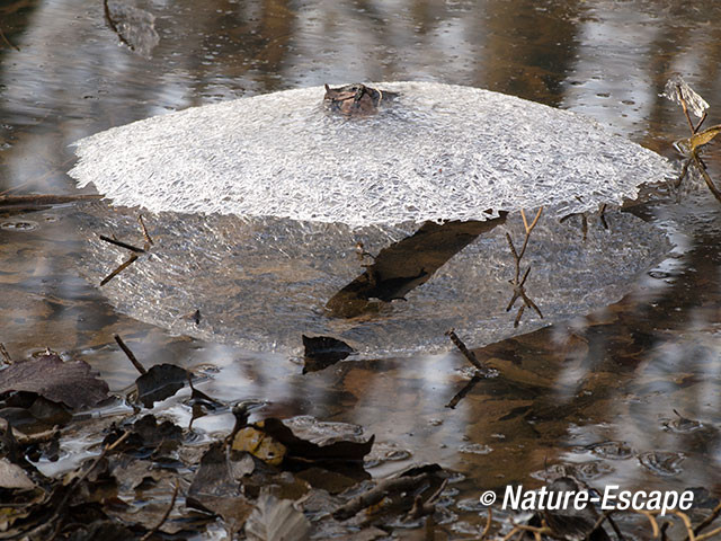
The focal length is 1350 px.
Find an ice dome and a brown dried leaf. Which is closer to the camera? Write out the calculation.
Ice dome: at (367, 159), depth ≈ 85.1 cm
Brown dried leaf: at (160, 383), depth ≈ 71.4 cm
Compare the depths: 71.4 < 85.1
Closer: brown dried leaf
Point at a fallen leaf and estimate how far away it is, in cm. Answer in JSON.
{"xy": [318, 438], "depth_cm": 67.9}
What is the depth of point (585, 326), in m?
0.792
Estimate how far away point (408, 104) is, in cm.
91.0
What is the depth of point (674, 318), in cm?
80.6
